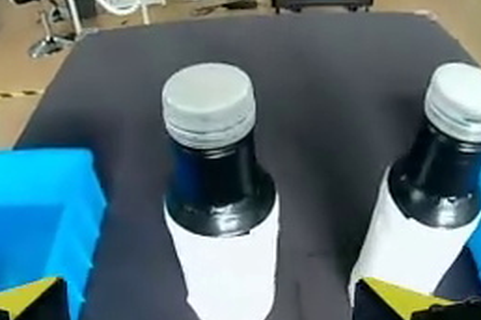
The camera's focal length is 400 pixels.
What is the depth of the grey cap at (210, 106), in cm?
16.3
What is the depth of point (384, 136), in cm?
42.7
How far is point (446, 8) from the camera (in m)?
2.493
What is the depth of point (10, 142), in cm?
166.7
